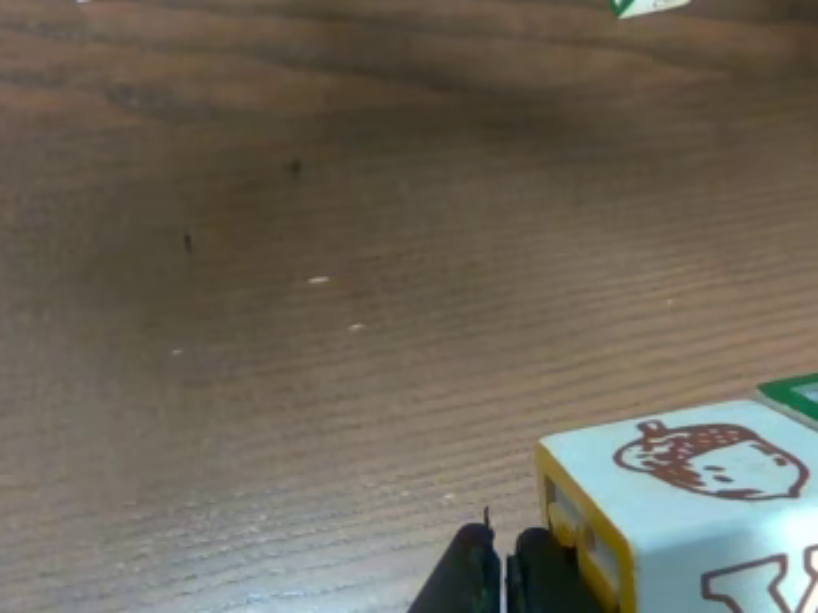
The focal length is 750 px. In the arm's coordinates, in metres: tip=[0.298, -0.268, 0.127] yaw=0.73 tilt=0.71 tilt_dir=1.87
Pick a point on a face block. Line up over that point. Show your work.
Face block: at (738, 521)
Going straight down, the gripper lands at: (353, 491)
Offset right in the image ≈ 0.019 m
Offset up in the image ≈ 0.007 m, ignoring height (the point only appears below the landing spot because of the viewpoint)
Image right, in the arm's axes = (cos(yaw), sin(yaw)) = (cos(0.73), sin(0.73)) = (0.745, 0.667)
Image up, in the arm's axes = (-sin(yaw), cos(yaw)) = (-0.667, 0.745)
Move = offset right × image right + offset up × image up = 0.019 × (0.745, 0.667) + 0.007 × (-0.667, 0.745) = (0.009, 0.018) m
Target = tip + move = (0.298, -0.268) + (0.009, 0.018) = (0.307, -0.250) m
Distance to move = √(0.009² + 0.018²) = 0.02012 m
Lined up to begin with (within 0.02 m)? 0.02012 ≥ 0.02, so no
